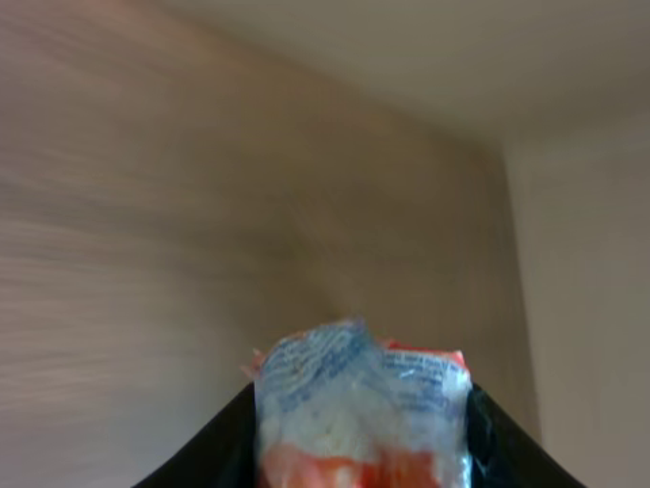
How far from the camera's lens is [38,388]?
0.176 metres

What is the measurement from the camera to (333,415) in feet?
0.253

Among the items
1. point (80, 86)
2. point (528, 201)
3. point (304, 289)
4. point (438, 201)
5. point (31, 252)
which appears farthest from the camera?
point (528, 201)

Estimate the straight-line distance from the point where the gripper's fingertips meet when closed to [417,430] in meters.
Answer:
0.021

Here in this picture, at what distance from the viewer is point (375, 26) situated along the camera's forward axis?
0.270 metres

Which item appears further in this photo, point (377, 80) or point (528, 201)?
point (528, 201)

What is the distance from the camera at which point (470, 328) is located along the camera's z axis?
43.3cm

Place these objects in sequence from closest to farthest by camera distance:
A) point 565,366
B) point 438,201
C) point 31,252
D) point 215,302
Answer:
point 31,252 → point 215,302 → point 438,201 → point 565,366

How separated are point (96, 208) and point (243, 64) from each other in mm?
129

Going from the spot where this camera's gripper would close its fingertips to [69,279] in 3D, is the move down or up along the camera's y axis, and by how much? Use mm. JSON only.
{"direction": "up", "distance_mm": 20}

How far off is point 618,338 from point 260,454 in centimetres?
52.1

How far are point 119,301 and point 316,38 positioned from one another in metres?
0.193

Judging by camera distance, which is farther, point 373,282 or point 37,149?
point 373,282

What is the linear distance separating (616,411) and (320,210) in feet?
1.382

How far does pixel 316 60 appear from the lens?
30.4 cm

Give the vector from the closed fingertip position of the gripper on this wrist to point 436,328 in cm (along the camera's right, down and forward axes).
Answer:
(9.2, 4.1, 29.2)

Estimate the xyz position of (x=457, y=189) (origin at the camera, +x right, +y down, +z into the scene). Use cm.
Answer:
(14.2, -5.9, 45.9)

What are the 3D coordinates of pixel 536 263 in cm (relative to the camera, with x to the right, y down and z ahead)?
(26.6, 2.5, 52.9)

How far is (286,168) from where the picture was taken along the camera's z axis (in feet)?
0.938

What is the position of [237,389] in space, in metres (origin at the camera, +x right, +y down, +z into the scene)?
(-0.045, 0.077, 0.236)

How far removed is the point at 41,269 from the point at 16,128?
2.24 inches

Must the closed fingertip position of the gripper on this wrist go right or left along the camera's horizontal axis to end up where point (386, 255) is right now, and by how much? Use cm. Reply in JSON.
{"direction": "right", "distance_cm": 4.2}

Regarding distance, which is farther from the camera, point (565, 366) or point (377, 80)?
point (565, 366)

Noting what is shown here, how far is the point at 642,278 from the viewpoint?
1.482ft

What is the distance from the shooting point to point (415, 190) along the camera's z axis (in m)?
0.398

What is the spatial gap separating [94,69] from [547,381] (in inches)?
21.41

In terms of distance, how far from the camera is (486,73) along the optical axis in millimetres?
342
